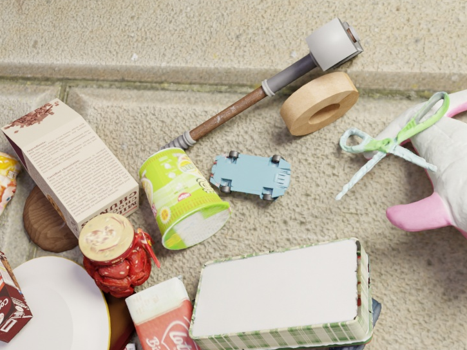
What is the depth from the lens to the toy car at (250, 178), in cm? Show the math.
Edges: (211, 168), (290, 180)
Physical span across the view ≈ 10.5 cm
Apparent span = √((290 − 211)² + (180 − 168)²) = 80 px
Focal length ≈ 590 px
Distance from the camera = focal length × physical span / apparent span = 590 × 10.5 / 80 = 77.4 cm
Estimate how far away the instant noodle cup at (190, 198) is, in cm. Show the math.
Edges: (167, 148), (201, 242)
Physical span across the view ≈ 13.0 cm
Apparent span = √((201 − 167)² + (242 − 148)²) = 100 px
Distance from the camera = focal length × physical span / apparent span = 590 × 13.0 / 100 = 76.7 cm
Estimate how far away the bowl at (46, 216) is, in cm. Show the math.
Edges: (32, 189), (75, 247)
Physical span across the view ≈ 10.4 cm
Apparent span = √((75 − 32)² + (247 − 189)²) = 72 px
Distance from the camera = focal length × physical span / apparent span = 590 × 10.4 / 72 = 85.2 cm
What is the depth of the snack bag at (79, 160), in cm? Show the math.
Edges: (42, 105), (126, 216)
Physical span across the view ≈ 19.4 cm
Apparent span = √((126 − 42)² + (216 − 105)²) = 139 px
Distance from the camera = focal length × physical span / apparent span = 590 × 19.4 / 139 = 82.3 cm
